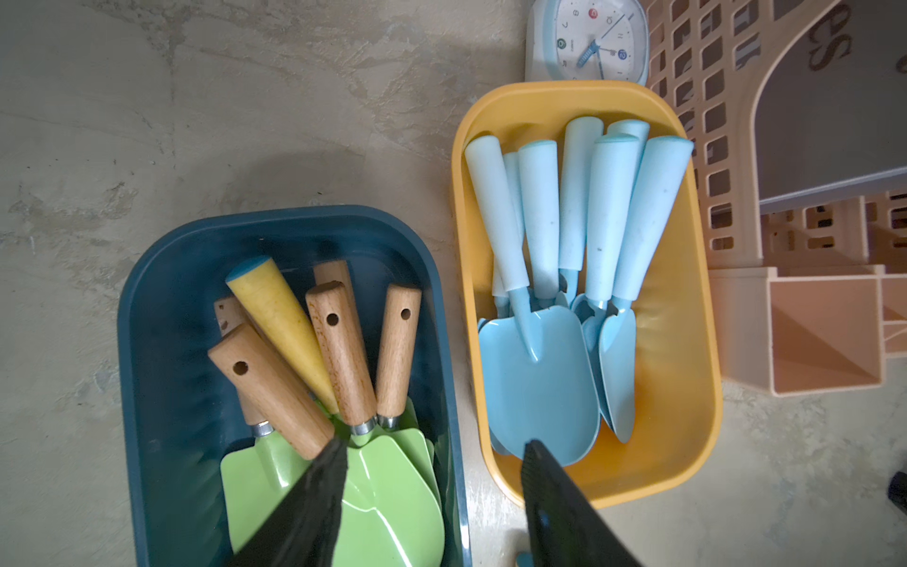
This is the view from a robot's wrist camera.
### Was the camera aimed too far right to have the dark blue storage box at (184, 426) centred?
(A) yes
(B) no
A

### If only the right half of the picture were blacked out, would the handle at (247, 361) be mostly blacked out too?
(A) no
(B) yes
A

